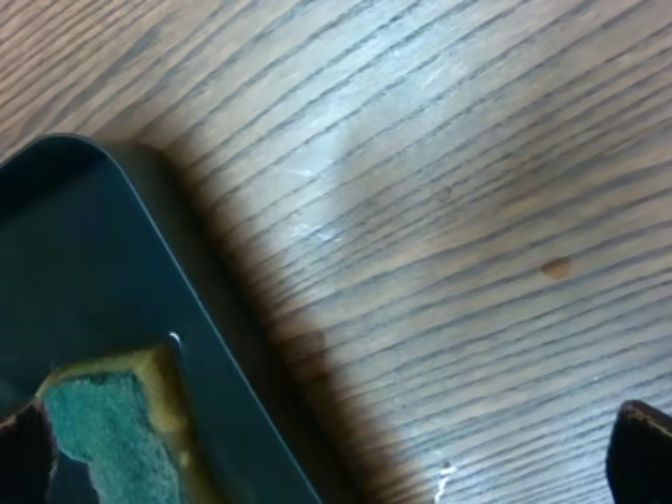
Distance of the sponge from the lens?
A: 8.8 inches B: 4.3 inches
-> A
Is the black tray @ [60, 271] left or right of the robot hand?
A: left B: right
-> A
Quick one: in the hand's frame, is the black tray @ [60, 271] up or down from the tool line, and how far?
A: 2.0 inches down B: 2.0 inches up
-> A
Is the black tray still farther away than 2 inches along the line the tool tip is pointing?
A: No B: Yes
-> B
